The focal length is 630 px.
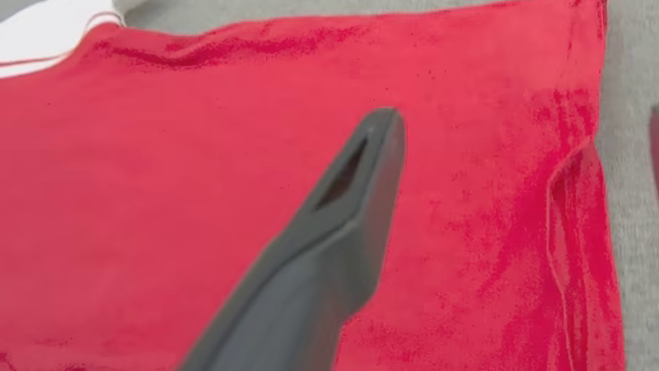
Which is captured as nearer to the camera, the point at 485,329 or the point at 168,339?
the point at 485,329

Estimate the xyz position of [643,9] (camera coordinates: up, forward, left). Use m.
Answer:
(0.082, 0.269, -0.146)

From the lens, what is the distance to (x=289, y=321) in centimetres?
7.6

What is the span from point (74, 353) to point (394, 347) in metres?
0.114

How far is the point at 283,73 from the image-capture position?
0.326 m

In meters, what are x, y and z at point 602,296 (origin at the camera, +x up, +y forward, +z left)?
(-0.036, 0.192, -0.084)

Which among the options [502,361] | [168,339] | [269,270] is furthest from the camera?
[168,339]

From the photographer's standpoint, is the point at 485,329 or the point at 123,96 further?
the point at 123,96

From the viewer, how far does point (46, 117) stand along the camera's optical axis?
1.212 feet

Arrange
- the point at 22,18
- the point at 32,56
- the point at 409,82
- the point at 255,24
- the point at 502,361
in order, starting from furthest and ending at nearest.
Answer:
the point at 22,18 > the point at 32,56 > the point at 255,24 > the point at 409,82 > the point at 502,361

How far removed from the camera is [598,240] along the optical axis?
200 millimetres

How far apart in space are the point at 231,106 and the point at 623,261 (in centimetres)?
19.9

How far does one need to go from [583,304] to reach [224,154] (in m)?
0.173

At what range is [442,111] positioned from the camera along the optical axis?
0.877ft

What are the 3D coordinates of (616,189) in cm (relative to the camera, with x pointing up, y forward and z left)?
(-0.3, 21.5, -10.2)

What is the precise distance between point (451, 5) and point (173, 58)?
150 mm

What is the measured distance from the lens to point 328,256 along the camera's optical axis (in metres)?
0.083

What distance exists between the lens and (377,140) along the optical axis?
10.1 cm

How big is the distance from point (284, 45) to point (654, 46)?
0.607 feet

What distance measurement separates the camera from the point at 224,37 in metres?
0.350

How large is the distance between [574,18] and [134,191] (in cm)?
20.8

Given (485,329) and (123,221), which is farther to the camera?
(123,221)

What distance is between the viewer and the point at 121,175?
0.317 meters
